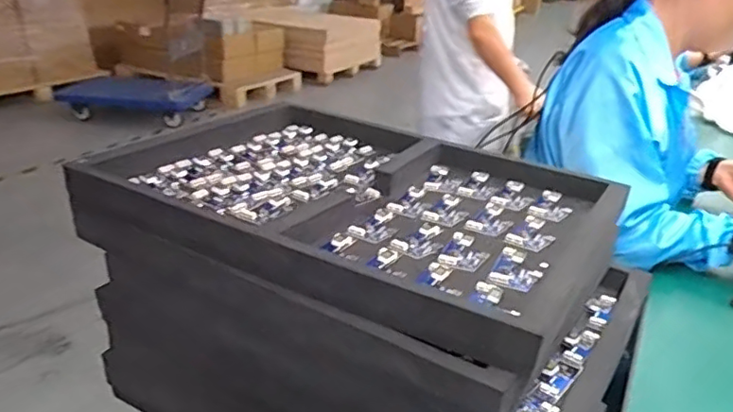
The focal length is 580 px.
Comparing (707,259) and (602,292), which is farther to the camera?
(707,259)

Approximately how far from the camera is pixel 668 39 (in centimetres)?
91.5

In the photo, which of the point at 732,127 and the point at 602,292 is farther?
the point at 732,127

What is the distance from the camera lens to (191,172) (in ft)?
1.884

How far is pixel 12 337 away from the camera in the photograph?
1709 millimetres

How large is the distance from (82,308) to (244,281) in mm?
1577

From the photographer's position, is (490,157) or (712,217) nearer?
(490,157)

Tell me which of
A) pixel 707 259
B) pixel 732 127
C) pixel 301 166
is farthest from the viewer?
pixel 732 127

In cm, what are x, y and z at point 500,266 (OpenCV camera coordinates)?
(10.5, 4.7, 44.4)

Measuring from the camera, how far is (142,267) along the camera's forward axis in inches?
20.31

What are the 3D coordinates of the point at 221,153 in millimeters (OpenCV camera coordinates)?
(-146, -52, 618)

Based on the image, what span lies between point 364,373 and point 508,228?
18.9 centimetres

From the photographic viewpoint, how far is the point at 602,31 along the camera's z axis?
0.920 meters

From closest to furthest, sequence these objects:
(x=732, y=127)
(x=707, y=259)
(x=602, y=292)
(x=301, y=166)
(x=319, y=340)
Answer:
(x=319, y=340) < (x=602, y=292) < (x=301, y=166) < (x=707, y=259) < (x=732, y=127)

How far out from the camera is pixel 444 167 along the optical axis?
616 mm

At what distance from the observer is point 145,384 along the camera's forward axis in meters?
0.584

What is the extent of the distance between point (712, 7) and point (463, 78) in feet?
2.807

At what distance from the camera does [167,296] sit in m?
0.512

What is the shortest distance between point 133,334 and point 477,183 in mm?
360

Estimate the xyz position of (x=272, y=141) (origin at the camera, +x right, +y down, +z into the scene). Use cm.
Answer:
(-10.1, -7.0, 66.4)

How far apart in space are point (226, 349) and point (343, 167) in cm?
22.9

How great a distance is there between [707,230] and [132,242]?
0.778 metres

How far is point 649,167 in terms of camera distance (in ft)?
2.812
